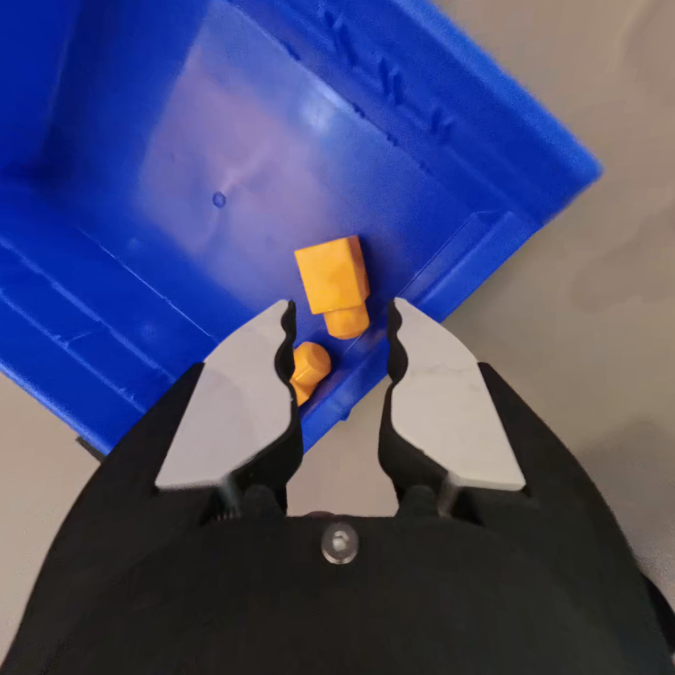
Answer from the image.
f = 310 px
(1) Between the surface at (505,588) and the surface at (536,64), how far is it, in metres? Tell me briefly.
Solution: As the crow flies, the surface at (536,64) to the surface at (505,588) is 0.207 m.
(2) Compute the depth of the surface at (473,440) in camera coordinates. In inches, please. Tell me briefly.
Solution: The camera sees the surface at (473,440) at a depth of 2.7 in.
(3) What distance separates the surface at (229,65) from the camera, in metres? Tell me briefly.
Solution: Measured from the camera, the surface at (229,65) is 0.174 m away.
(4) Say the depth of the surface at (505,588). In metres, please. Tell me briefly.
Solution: The surface at (505,588) lies at roughly 0.045 m from the camera.
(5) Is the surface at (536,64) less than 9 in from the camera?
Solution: Yep
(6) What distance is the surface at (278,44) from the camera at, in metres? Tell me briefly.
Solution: The distance from the camera to the surface at (278,44) is 0.164 m.
